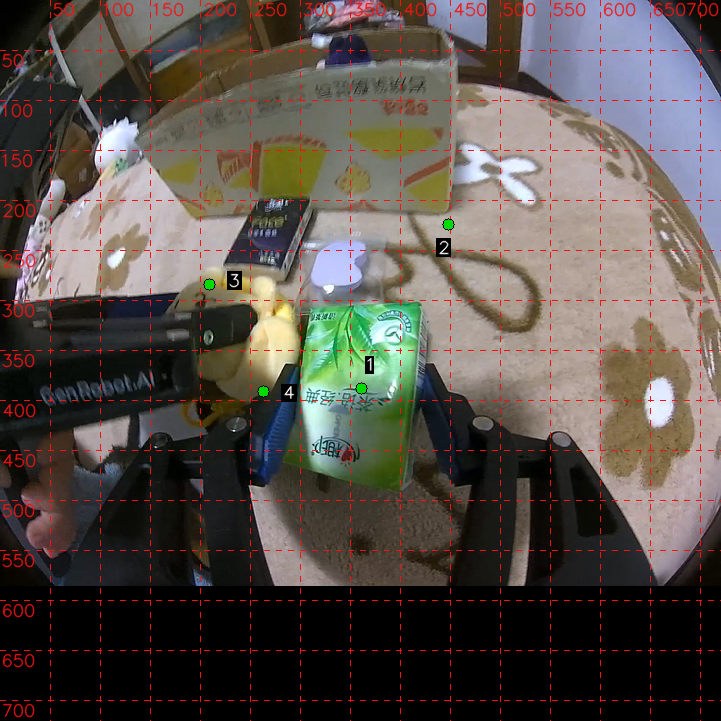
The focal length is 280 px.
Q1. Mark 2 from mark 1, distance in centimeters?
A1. ~13.0cm

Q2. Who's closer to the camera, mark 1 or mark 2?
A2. Mark 1

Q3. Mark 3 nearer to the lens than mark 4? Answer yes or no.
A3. No

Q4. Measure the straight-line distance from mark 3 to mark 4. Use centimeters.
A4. ~7.4cm

